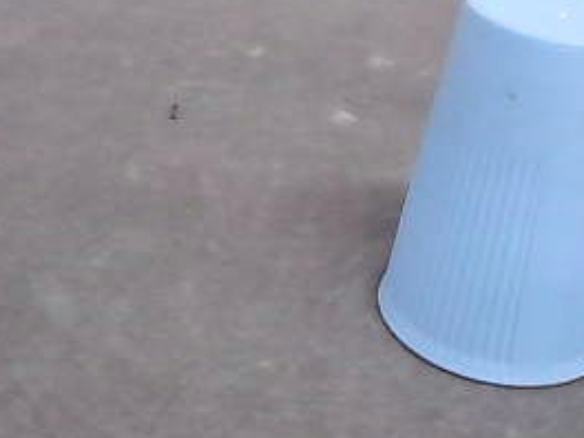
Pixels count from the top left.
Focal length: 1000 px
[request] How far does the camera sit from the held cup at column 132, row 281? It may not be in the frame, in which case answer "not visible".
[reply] not visible
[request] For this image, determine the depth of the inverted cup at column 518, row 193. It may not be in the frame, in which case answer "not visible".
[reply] Somewhere near 28.7 cm.
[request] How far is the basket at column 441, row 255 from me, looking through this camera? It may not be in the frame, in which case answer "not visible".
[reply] not visible
